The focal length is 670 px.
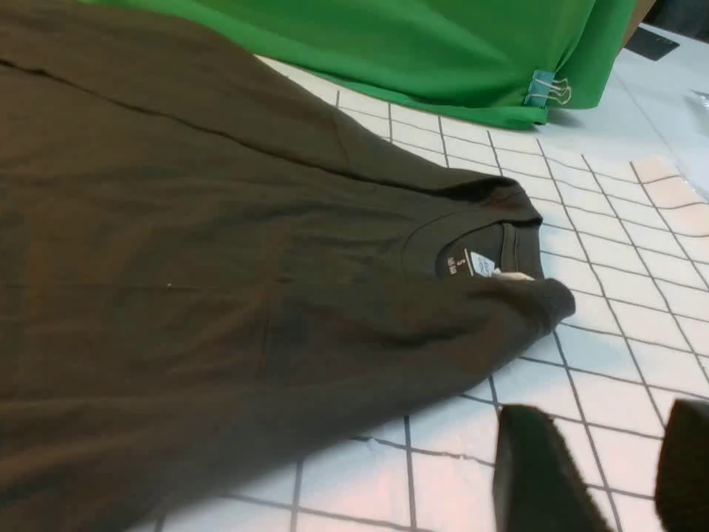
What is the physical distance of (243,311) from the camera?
0.339m

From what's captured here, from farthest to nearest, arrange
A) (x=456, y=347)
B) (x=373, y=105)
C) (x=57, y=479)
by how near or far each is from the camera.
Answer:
(x=373, y=105), (x=456, y=347), (x=57, y=479)

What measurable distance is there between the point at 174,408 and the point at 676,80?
92.1 centimetres

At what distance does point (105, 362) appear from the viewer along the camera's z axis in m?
0.291

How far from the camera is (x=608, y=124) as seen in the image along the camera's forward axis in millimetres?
736

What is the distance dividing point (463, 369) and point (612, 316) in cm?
14.0

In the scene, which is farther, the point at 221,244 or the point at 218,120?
the point at 218,120

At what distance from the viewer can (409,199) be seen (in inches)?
18.91

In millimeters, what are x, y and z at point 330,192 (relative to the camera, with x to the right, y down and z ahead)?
(-16, -50, 460)

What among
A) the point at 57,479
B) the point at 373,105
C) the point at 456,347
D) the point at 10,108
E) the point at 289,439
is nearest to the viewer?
the point at 57,479

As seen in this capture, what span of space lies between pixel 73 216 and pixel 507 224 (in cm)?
28.3

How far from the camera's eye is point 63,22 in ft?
1.769

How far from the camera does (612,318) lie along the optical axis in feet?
1.401

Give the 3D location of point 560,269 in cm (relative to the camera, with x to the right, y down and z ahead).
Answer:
(14.2, 0.2, 46.3)

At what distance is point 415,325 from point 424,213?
0.131m

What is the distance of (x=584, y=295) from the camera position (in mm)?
443

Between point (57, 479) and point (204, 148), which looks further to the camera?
point (204, 148)

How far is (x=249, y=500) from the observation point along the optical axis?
0.258m

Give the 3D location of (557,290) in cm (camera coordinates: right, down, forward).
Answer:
(11.8, 1.4, 38.7)

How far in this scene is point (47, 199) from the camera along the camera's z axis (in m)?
0.375

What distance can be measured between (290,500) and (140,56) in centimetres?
39.9

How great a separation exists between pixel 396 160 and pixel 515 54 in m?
0.203

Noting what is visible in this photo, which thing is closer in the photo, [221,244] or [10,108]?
[221,244]
